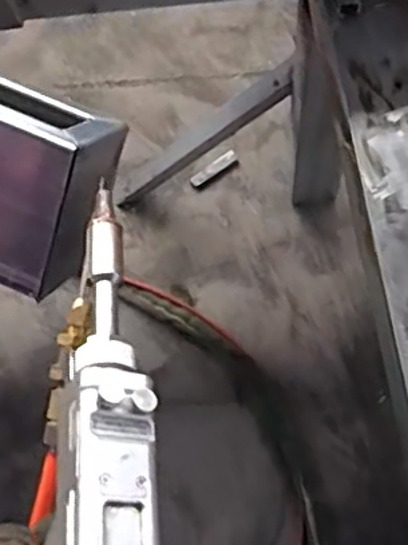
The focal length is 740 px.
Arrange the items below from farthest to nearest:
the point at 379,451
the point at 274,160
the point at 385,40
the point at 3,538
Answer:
the point at 274,160, the point at 379,451, the point at 385,40, the point at 3,538

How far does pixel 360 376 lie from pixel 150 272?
392mm

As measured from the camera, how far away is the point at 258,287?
1257 millimetres

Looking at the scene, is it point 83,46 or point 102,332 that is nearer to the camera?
point 102,332

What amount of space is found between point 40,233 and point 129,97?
0.960 m

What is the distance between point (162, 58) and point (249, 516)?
803 mm

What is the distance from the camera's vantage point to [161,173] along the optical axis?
120.6cm

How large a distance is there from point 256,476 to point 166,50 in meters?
0.756

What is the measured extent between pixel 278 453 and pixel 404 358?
63.1 cm

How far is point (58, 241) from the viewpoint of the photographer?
1.438 ft

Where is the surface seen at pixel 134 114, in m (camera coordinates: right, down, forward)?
(-0.125, -0.284, 1.346)

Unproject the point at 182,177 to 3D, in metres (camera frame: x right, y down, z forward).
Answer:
(-0.037, -0.166, 1.301)

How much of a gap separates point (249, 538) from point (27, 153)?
35.81 inches

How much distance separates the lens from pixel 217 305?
1.251 meters

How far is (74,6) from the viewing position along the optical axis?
24.21 inches

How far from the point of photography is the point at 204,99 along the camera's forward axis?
4.383 feet

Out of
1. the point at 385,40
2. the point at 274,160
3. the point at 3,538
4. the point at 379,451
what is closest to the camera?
the point at 3,538

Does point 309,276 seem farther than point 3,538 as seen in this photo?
Yes

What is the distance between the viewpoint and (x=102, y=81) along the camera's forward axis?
1.350 m

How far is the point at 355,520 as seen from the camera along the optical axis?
116.4 centimetres

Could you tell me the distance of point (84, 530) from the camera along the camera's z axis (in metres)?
0.279

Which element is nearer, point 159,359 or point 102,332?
point 102,332

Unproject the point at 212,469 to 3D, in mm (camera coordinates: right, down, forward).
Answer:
(13, 318, 1198)
